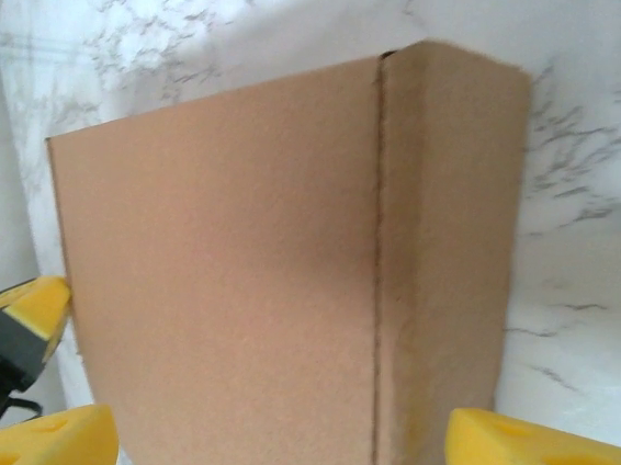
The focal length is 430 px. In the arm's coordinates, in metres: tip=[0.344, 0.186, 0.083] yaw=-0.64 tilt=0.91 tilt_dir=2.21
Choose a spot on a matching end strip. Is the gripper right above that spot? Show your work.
Matching end strip: at (443, 269)
Spot straight below the gripper: (352, 395)
Gap right in the image ≈ 0.016 m
Gap up in the image ≈ 0.034 m
Image right, in the arm's axes = (cos(yaw), sin(yaw)) = (cos(-0.64), sin(-0.64)) = (0.802, -0.597)
Image up, in the arm's axes = (-sin(yaw), cos(yaw)) = (0.597, 0.802)
Move = gap right × image right + gap up × image up = 0.016 × (0.802, -0.597) + 0.034 × (0.597, 0.802) = (0.033, 0.018) m
Goal = tip + move = (0.344, 0.186) + (0.033, 0.018) = (0.377, 0.204) m
Length of the move = √(0.033² + 0.018²) = 0.038 m
Lined up (within 0.02 m)? 0.038 ≥ 0.02, so no
